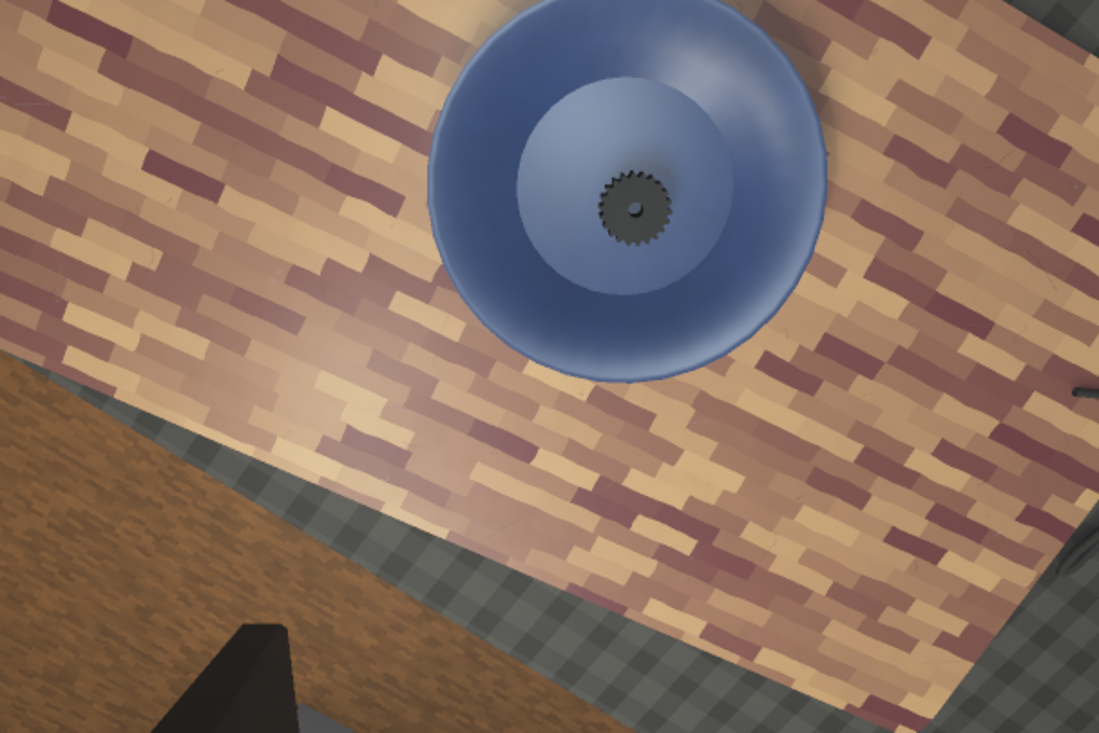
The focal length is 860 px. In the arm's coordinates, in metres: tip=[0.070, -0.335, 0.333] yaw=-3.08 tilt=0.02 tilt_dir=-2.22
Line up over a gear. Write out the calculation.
Gear: pixel (645, 218)
Going straight down, the gripper lands at: (621, 222)
Gap right in the picture ≈ 0.009 m
Gap up in the picture ≈ 0.002 m
Picture right, in the arm's axes = (cos(yaw), sin(yaw)) = (cos(-3.08), sin(-3.08)) = (-0.998, -0.062)
Picture up, in the arm's axes = (-sin(yaw), cos(yaw)) = (0.062, -0.998)
Move = gap right × picture right + gap up × picture up = 0.009 × (-0.998, -0.062) + 0.002 × (0.062, -0.998) = (-0.009, -0.003) m
New position = tip + move = (0.070, -0.335) + (-0.009, -0.003) = (0.061, -0.338) m
Length of the move = √((-0.009)² + (-0.003)²) = 0.009 m
Lined up before the move (within 0.02 m)? 0.009 < 0.02, so yes
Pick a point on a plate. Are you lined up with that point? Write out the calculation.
Plate: pixel (598, 122)
Going straight down, the gripper lands at: (621, 222)
Gap right in the picture ≈ -0.010 m
Gap up in the picture ≈ 0.040 m
Picture right, in the arm's axes = (cos(yaw), sin(yaw)) = (cos(-3.08), sin(-3.08)) = (-0.998, -0.062)
Picture up, in the arm's axes = (-sin(yaw), cos(yaw)) = (0.062, -0.998)
Move = gap right × picture right + gap up × picture up = -0.010 × (-0.998, -0.062) + 0.040 × (0.062, -0.998) = (0.012, -0.039) m
New position = tip + move = (0.070, -0.335) + (0.012, -0.039) = (0.082, -0.374) m
Length of the move = √(0.012² + (-0.039)²) = 0.041 m
Lined up (within 0.02 m)? 0.041 ≥ 0.02, so no
